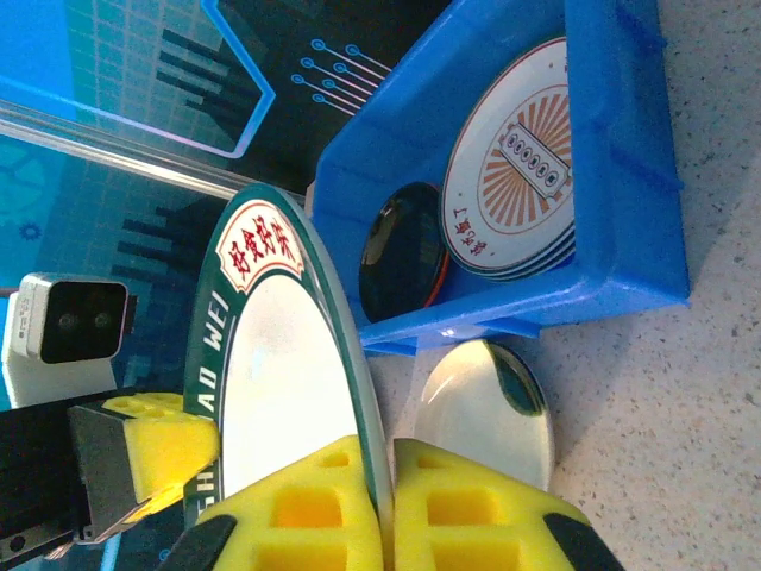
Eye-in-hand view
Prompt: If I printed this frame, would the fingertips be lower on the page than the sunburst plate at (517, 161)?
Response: yes

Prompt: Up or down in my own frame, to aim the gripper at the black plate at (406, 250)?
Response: down

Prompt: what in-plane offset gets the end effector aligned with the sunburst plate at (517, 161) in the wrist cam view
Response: 102 millimetres to the right and 3 millimetres up

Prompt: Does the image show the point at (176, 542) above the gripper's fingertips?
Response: no

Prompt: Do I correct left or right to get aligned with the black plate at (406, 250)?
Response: right

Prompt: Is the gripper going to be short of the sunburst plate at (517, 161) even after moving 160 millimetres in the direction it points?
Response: yes

